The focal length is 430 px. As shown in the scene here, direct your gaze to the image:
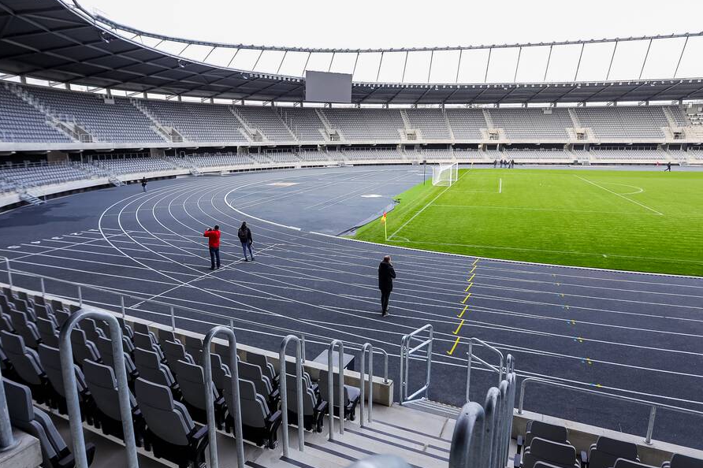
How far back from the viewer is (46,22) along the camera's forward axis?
29.0 meters

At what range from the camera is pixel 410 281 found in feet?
48.8

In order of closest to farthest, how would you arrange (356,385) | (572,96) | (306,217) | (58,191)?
(356,385) → (306,217) → (58,191) → (572,96)

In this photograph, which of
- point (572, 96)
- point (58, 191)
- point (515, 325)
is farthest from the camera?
point (572, 96)

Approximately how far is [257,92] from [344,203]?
43.9m

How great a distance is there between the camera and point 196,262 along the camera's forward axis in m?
16.5

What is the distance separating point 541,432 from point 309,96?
211 feet

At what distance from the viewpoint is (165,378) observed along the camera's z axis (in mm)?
5276

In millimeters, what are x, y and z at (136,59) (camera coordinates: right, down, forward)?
(-21065, -17110, 41237)

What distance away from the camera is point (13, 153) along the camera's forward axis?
37.2 meters

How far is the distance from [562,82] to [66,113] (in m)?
70.6

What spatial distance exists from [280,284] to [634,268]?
13084 mm

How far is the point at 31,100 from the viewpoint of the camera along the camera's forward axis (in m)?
42.0

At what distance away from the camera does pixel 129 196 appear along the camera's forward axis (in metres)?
34.9

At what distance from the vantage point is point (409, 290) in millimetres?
14037

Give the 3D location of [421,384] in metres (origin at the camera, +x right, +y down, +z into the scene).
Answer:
(1.37, 2.98, 8.73)

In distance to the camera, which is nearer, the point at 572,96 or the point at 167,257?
the point at 167,257

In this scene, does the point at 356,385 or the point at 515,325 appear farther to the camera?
the point at 515,325

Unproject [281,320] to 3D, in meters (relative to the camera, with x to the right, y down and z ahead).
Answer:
(-1.86, 2.28, 11.46)

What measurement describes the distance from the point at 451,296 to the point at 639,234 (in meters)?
14.0

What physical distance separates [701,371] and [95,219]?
89.0ft

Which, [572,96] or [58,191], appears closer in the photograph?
[58,191]

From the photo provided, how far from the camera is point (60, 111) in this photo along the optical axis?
145 feet
